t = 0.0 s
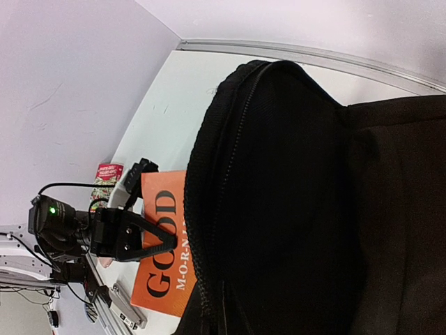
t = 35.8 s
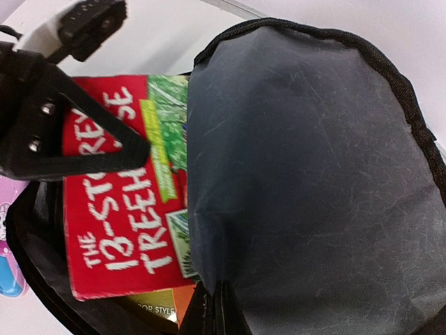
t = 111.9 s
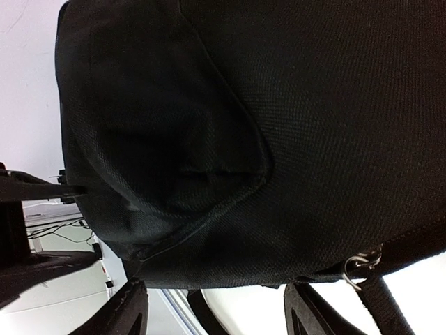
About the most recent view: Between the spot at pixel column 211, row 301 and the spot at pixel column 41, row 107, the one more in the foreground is the spot at pixel column 211, row 301.
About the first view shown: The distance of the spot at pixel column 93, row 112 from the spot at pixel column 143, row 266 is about 55 cm.
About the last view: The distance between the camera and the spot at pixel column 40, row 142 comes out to 61 cm.
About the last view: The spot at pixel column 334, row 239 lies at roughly 7 cm from the camera.
